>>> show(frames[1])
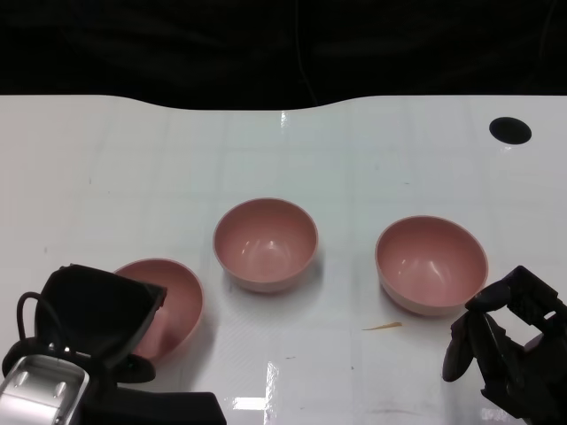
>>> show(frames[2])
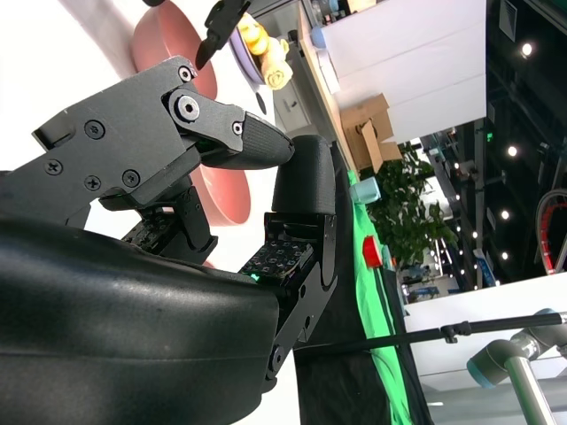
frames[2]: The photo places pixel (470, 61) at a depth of two hundred one centimetres.
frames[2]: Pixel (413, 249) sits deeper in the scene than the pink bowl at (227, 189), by two hundred sixty-eight centimetres.
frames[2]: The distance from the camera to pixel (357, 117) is two hundred eighteen centimetres.
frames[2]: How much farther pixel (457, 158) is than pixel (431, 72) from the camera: two hundred thirty-six centimetres.
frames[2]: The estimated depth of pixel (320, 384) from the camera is eighty-eight centimetres.
